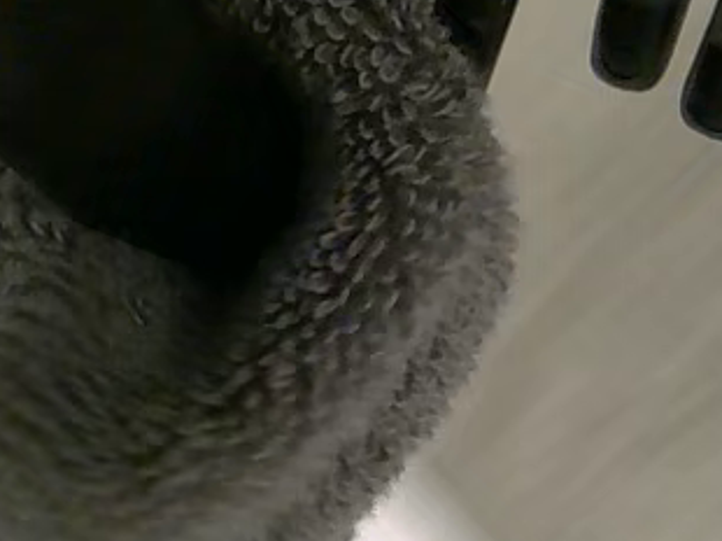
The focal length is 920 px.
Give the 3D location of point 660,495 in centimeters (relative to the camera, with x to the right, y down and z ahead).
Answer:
(18.8, 14.2, 56.9)

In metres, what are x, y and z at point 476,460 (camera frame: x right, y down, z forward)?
(0.081, 0.133, 0.638)

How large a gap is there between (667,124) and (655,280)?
104 mm

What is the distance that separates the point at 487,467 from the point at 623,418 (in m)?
0.10

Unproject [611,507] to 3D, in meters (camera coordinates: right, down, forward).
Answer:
(0.162, 0.153, 0.584)

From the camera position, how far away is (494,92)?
0.68 meters

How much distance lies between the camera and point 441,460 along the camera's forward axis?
25.64 inches

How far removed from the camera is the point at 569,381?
0.61 metres

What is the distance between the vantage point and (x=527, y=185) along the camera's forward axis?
2.139 ft

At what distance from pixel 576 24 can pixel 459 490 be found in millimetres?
337

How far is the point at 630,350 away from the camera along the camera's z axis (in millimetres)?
594

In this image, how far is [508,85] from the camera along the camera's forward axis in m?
0.67

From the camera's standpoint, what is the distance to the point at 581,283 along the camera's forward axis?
619 millimetres

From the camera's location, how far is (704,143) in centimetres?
59.2

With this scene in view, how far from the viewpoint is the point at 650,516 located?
0.57 metres
